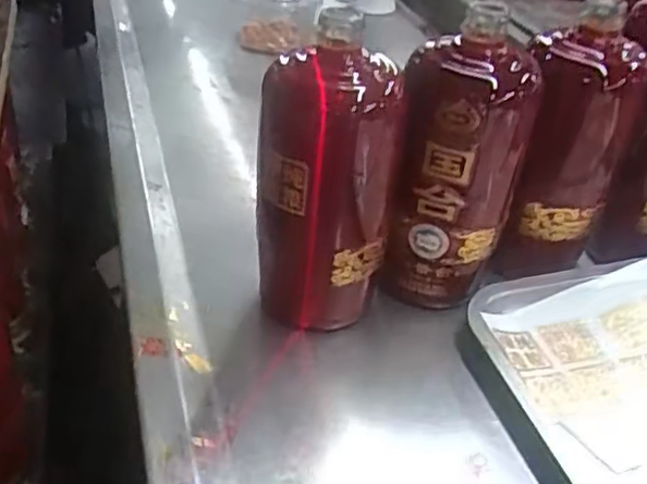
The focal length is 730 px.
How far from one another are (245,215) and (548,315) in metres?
1.177

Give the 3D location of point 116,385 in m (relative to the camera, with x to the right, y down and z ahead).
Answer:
(-0.303, 0.210, 1.044)

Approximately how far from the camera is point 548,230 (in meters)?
0.507

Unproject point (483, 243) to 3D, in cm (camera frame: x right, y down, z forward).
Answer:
(10.2, 0.1, 47.0)

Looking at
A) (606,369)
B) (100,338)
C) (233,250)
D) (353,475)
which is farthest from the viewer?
(233,250)

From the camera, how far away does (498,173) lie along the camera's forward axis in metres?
0.444

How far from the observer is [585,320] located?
1.606 feet

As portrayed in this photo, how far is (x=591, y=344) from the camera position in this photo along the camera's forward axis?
0.478 metres

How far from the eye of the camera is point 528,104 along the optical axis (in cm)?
44.3

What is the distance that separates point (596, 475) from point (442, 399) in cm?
9.0

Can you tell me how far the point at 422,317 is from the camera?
19.61 inches

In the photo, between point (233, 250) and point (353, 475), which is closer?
point (353, 475)

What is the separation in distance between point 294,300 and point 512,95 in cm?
18.2

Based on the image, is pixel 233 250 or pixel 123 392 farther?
pixel 233 250

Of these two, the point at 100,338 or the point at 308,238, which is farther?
the point at 100,338

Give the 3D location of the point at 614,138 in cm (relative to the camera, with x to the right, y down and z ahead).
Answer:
(19.9, -7.0, 50.8)

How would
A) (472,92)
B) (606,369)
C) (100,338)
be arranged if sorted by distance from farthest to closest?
(100,338)
(606,369)
(472,92)

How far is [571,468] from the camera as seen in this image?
0.387 metres

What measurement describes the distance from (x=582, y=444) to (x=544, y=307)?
107mm

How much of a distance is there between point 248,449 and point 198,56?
4.952 feet

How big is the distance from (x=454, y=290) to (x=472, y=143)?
0.115 meters

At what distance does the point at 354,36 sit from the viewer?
0.404 metres

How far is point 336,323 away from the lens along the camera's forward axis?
472mm
